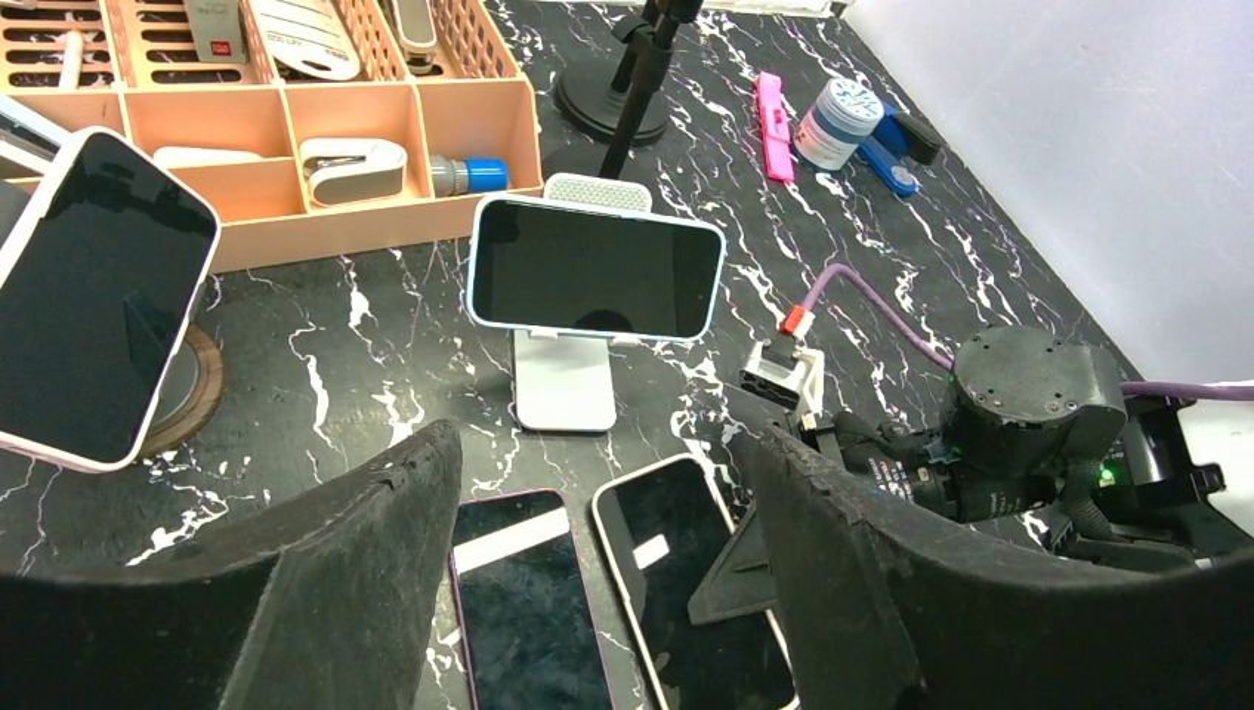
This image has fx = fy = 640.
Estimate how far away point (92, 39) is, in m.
0.461
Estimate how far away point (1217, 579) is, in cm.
3.9
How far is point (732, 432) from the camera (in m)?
0.461
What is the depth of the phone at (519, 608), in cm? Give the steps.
Actual span ≈ 7.0 cm
Edge pixels: (459, 619), (585, 597)
Span in pixels = √((585 − 459)² + (619 − 597)²) = 128 px
Distance = focal length × actual span / span in pixels = 640 × 7.0 / 128 = 35.0 cm
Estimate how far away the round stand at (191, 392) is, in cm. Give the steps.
Actual span ≈ 6.8 cm
Edge pixels: (169, 450), (211, 340)
Span in pixels = √((211 − 169)² + (450 − 340)²) = 118 px
Distance = focal length × actual span / span in pixels = 640 × 6.8 / 118 = 36.9 cm
